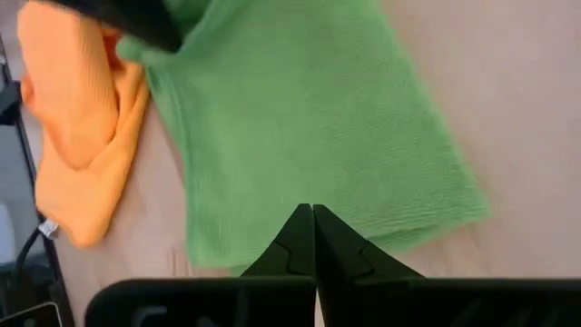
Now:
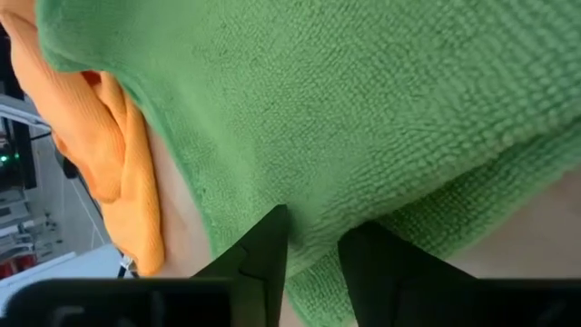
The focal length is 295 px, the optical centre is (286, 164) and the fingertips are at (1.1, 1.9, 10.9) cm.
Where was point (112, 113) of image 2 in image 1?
[118, 99]
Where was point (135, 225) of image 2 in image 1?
[87, 198]
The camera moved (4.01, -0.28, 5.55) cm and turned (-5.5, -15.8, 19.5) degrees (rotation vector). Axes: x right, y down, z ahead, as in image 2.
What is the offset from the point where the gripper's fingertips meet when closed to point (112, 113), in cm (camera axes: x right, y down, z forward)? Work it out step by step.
In image 1: (118, 99)
Lens distortion: small
Without the rotation = (118, 99) rotated by (5.5, 15.8, -19.5) degrees = (195, 120)
Disparity in x = 195 − 112 = 83 px
Pixels from centre = 195 − 286 = -91 px
Depth = (focal length × move right − pixels from centre × move ahead) / disparity = (295 × 4.01 − (-91) × 5.55) / 83 = (1182.95 − (-505.05)) / 83 = 1688 / 83 = 20.3 cm
Right of the camera ≈ -12.2 cm
Down from the camera ≈ -3.6 cm
From the fingertips = (right, down, depth) − fingertips = (-12.2, -3.6, 20.3) − (1.1, 1.9, 10.9) = (-13.3, -5.5, 9.4) cm
Would the fingertips close on that exact spot? no
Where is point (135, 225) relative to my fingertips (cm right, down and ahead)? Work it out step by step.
In image 1: (87, 198)
Lens distortion: small
Without the rotation = (87, 198) rotated by (5.5, 15.8, -19.5) degrees = (204, 211)
Disparity in x = 204 − 135 = 69 px
Pixels from centre = 204 − 286 = -82 px
Depth = (focal length × move right − pixels from centre × move ahead) / disparity = (295 × 4.01 − (-82) × 5.55) / 69 = (1182.95 − (-455.1)) / 69 = 1638.05 / 69 = 23.7 cm
Right of the camera = (x − centre x) × depth / focal length = (135 − 286) × 23.7 / 295 = -12.1 cm
Down from the camera = (y − centre y) × depth / focal length = (225 − 164) × 23.7 / 295 = 4.9 cm
From the fingertips = (right, down, depth) − fingertips = (-12.1, 4.9, 23.7) − (1.1, 1.9, 10.9) = (-13.2, 3.0, 12.8) cm
Would the fingertips close on that exact spot? no
